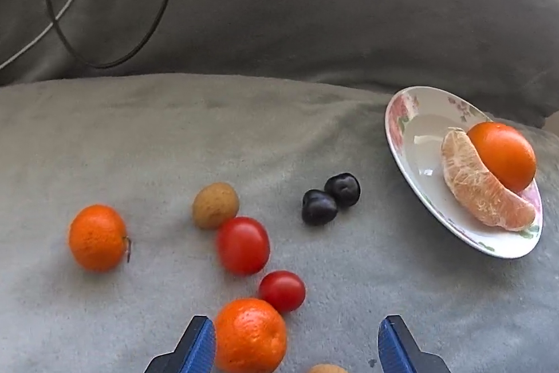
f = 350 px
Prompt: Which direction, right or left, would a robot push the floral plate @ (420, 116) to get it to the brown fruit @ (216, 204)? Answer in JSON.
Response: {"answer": "left"}

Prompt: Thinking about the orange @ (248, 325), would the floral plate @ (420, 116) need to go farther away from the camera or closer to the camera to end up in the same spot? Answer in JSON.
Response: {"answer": "closer"}

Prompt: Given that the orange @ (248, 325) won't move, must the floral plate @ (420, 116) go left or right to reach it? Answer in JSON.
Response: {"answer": "left"}

